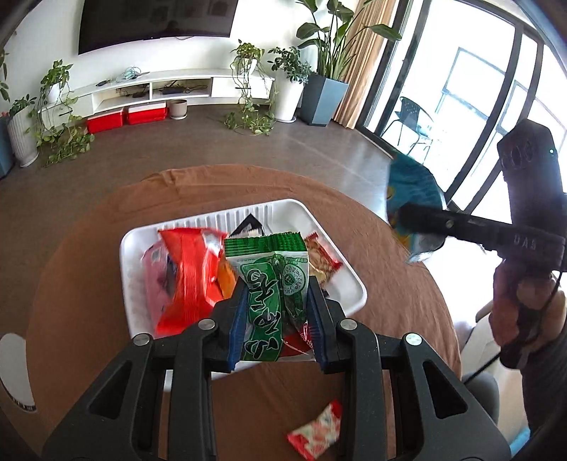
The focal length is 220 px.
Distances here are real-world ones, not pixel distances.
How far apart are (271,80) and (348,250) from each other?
1.80 m

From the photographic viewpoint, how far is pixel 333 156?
5.634ft

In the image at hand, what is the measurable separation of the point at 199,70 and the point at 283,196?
5.890 ft

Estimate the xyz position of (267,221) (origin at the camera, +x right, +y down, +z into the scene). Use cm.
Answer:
(-1.4, -1.0, 34.2)

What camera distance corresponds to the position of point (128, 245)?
0.24 meters

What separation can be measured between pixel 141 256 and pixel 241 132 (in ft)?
5.26

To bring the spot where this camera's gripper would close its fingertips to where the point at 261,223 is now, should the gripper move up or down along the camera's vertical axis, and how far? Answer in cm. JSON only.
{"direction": "up", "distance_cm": 4.0}

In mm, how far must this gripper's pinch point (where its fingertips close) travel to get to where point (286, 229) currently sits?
230

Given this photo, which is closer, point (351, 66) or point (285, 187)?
point (285, 187)

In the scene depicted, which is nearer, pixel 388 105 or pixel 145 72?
pixel 145 72

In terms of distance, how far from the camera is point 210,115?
5.725ft

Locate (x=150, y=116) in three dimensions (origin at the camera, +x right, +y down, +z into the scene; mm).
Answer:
(-1060, -930, 1454)

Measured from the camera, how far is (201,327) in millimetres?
75

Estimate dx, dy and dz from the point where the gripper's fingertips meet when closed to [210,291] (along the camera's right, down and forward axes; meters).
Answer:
(-0.062, 0.026, 0.065)

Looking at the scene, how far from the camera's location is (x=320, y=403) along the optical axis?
18.9cm

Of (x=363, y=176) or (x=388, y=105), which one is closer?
(x=363, y=176)

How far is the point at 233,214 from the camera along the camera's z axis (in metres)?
0.32

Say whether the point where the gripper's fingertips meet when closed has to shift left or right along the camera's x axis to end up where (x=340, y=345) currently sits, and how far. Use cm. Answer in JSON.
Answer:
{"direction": "right", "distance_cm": 2.4}

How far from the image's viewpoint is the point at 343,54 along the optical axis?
5.125ft

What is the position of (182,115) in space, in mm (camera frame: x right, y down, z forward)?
(-812, -963, 1587)

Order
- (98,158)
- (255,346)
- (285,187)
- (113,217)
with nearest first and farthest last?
(255,346)
(113,217)
(285,187)
(98,158)

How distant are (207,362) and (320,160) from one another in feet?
5.53

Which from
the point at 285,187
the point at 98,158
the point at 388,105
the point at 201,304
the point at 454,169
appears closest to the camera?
the point at 201,304

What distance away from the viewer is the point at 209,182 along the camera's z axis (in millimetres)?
396

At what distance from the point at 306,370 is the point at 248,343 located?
170 millimetres

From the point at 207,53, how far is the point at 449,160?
2.51 m

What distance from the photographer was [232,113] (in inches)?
69.96
